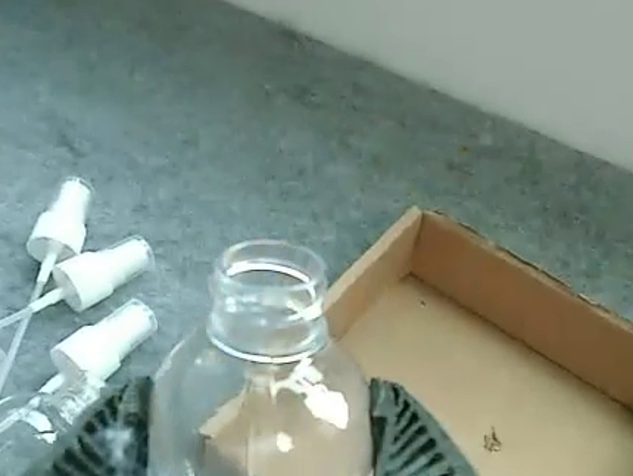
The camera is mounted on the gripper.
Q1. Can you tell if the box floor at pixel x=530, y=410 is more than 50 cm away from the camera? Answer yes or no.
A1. No.

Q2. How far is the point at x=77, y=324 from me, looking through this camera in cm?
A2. 28.2

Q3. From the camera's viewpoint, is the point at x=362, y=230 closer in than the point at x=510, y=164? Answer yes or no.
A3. Yes.

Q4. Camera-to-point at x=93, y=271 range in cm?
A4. 28.1

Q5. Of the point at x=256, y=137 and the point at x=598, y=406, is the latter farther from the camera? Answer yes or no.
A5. No.

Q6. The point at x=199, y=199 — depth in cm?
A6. 34.8

